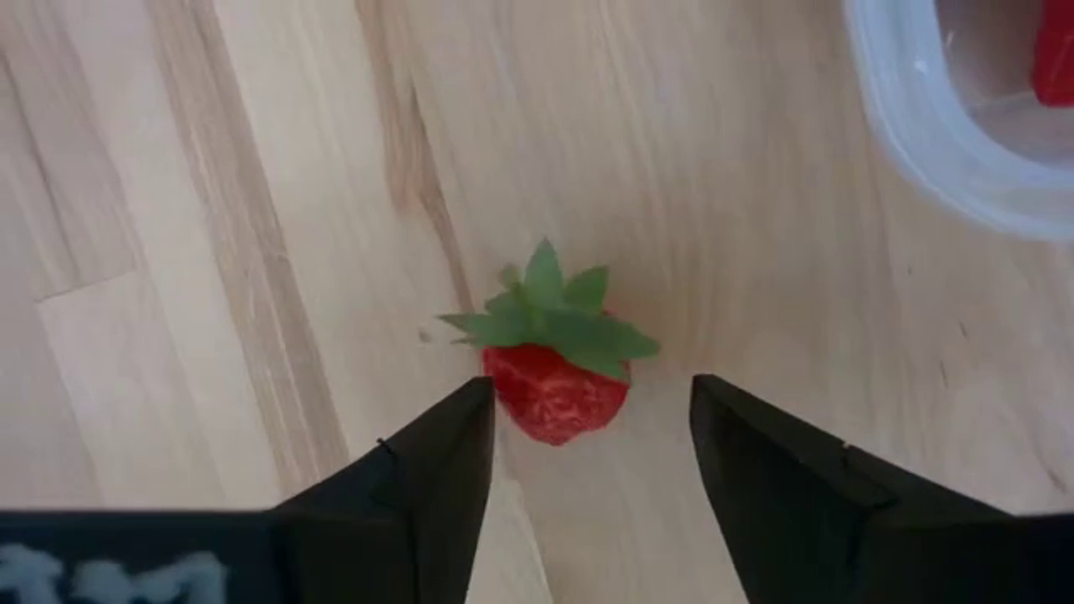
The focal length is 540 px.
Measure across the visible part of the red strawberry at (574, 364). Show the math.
Physical size ≈ 4.3 cm
Edges: (506, 267), (612, 418)
Size in pixels = √((612 − 506)² + (418 − 267)²) = 184 px
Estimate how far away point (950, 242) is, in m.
0.11
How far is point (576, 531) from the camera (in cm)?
13.8
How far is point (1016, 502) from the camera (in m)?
0.11
